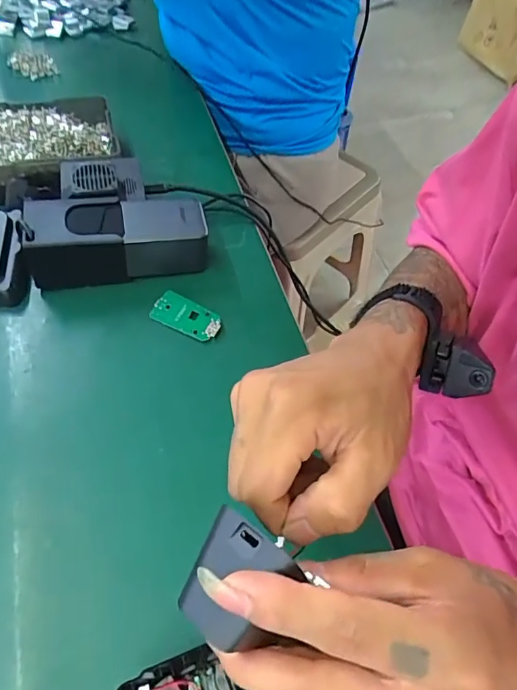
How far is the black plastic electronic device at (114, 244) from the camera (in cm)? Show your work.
Edges: (22, 245), (208, 243)
Actual size ≈ 17.2 cm
Size in pixels = √((208 - 22)² + (245 - 243)²) = 186 px
Focal length ≈ 480 px
Depth = focal length × actual size / size in pixels = 480 × 17.2 / 186 = 44.4 cm
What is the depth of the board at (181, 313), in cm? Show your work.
Edges: (155, 301), (218, 333)
Actual size ≈ 6.4 cm
Size in pixels = √((218 - 155)² + (333 - 301)²) = 71 px
Depth = focal length × actual size / size in pixels = 480 × 6.4 / 71 = 43.3 cm
